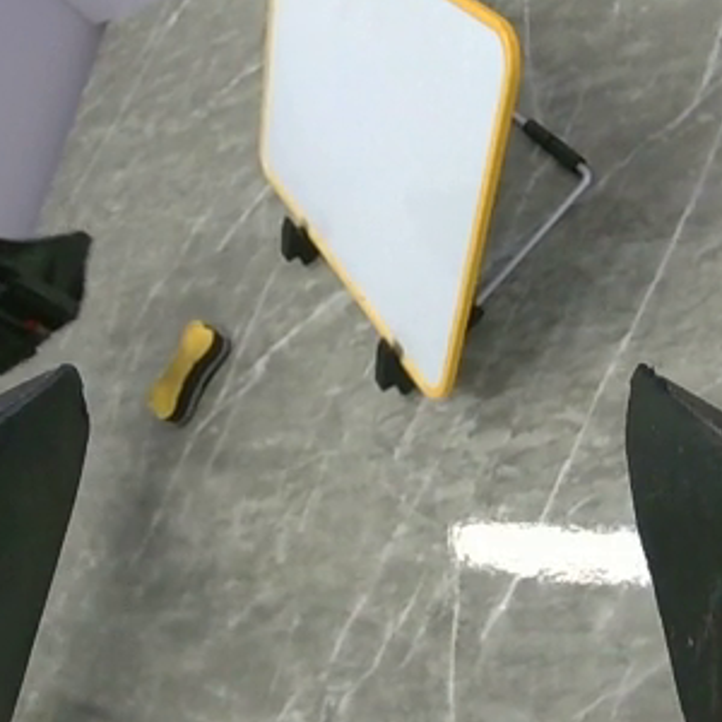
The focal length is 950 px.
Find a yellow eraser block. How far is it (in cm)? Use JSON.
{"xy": [181, 383], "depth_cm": 67.9}
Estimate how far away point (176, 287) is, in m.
0.766
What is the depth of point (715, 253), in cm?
47.9
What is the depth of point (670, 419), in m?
0.125
